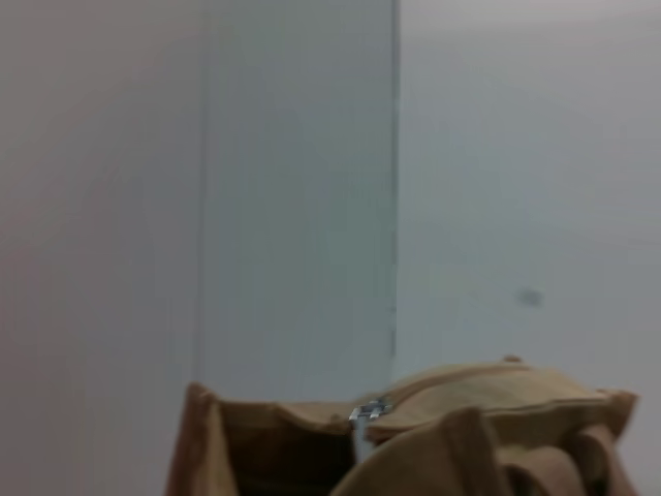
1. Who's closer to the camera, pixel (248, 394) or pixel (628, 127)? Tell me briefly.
Comparing how far pixel (248, 394) and pixel (628, 127) are from the camera, the nearer is pixel (248, 394).
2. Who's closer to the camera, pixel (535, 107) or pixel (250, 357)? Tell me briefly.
Comparing how far pixel (535, 107) and pixel (250, 357) are from the camera, the nearer is pixel (250, 357).
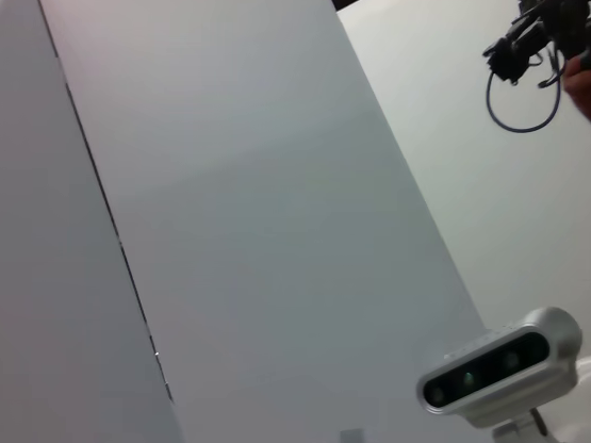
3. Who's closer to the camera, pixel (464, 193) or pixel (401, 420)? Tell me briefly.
Comparing how far pixel (464, 193) and pixel (401, 420) are from the camera, the nearer is pixel (401, 420).
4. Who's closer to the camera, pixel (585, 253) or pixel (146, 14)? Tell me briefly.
Comparing how far pixel (585, 253) and pixel (146, 14) are from the camera, the nearer is pixel (146, 14).
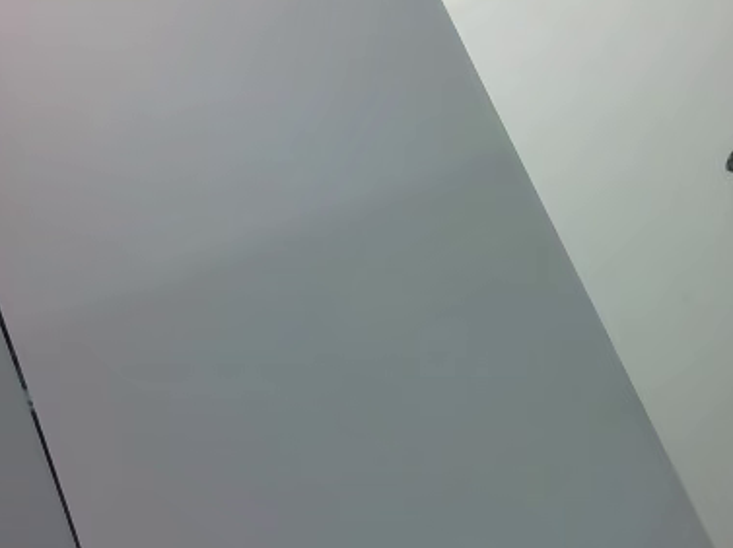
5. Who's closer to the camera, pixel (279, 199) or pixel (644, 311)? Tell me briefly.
Comparing how far pixel (279, 199) and pixel (644, 311) are from the camera, the nearer is pixel (279, 199).
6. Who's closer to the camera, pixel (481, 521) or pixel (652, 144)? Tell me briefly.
Comparing how far pixel (481, 521) and pixel (652, 144) are from the camera, the nearer is pixel (481, 521).
